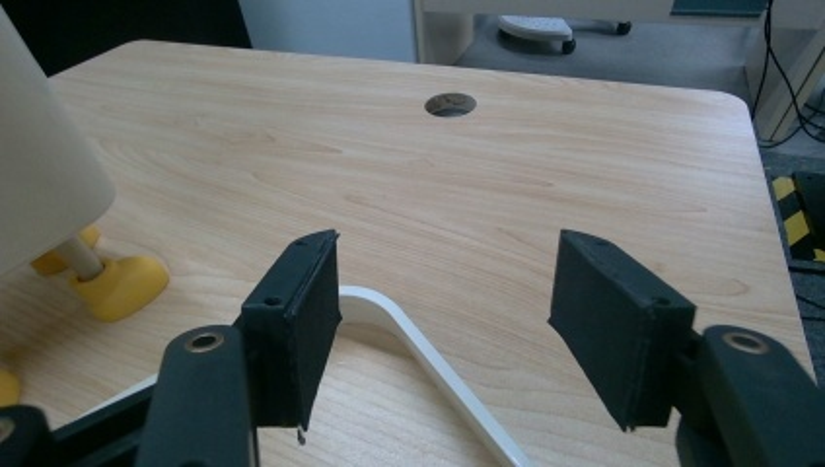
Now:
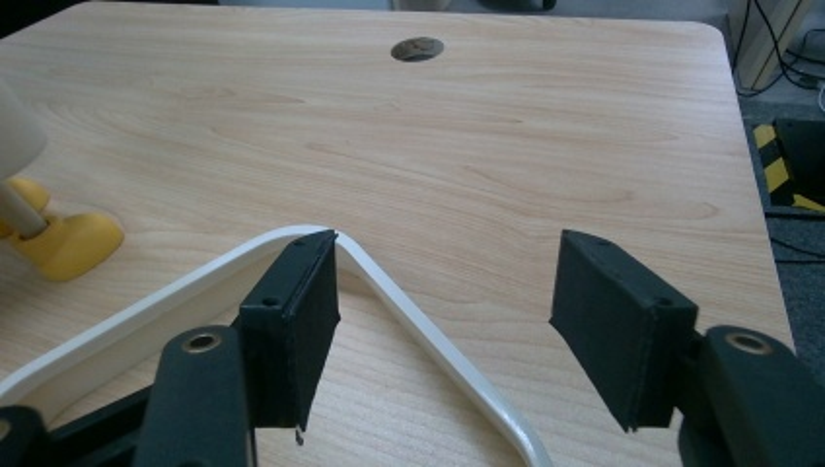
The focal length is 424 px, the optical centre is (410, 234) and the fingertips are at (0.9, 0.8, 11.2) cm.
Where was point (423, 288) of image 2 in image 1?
[458, 352]
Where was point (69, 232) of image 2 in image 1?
[121, 275]
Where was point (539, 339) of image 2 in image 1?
[573, 412]
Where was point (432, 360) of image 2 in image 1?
[468, 426]
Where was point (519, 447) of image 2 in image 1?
out of view
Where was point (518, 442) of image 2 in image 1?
out of view
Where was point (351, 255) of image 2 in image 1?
[385, 310]
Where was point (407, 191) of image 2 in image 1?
[442, 250]
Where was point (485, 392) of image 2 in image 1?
out of view
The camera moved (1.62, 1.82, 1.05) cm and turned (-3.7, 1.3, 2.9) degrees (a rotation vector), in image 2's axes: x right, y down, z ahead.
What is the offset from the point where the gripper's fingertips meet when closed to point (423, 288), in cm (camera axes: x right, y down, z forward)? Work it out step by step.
Same point in image 1: (458, 352)
Lens distortion: small
With the camera's turn undone = (458, 352) rotated by (3.7, -1.3, -2.9) degrees = (453, 320)
Parallax in y = 320 - 288 = 32 px
Pixels from centre = 320 - 234 = 86 px
Depth = (focal length * move down - pixels from centre * move ahead) / parallax = (424 * 1.82 - 86 * 1.05) / 32 = (771.68 - 90.3) / 32 = 681.38 / 32 = 21.3 cm
Right of the camera = (x - centre x) * depth / focal length = (423 - 410) * 21.3 / 424 = 0.7 cm
Down from the camera = (y - centre y) * depth / focal length = (288 - 234) * 21.3 / 424 = 2.7 cm
Offset = (right, down, depth) - fingertips = (0.7, 2.7, 21.3) - (0.9, 0.8, 11.2) = (-0.2, 1.9, 10.1) cm
Would the fingertips close on that exact spot? no
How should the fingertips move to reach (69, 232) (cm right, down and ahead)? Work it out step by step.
Same point in image 1: (121, 275)
Lens distortion: small
With the camera's turn undone = (121, 275) rotated by (3.7, -1.3, -2.9) degrees = (110, 263)
Parallax in x = 110 - 69 = 41 px
Pixels from centre = 110 - 410 = -300 px
Depth = (focal length * move right - pixels from centre * move ahead) / parallax = (424 * 1.62 - (-300) * 1.05) / 41 = (686.88 - (-315)) / 41 = 1001.88 / 41 = 24.4 cm
Right of the camera ≈ -19.9 cm
Down from the camera ≈ -0.1 cm
Offset = (right, down, depth) - fingertips = (-19.9, -0.1, 24.4) - (0.9, 0.8, 11.2) = (-20.8, -0.9, 13.2) cm
Would the fingertips close on that exact spot? no
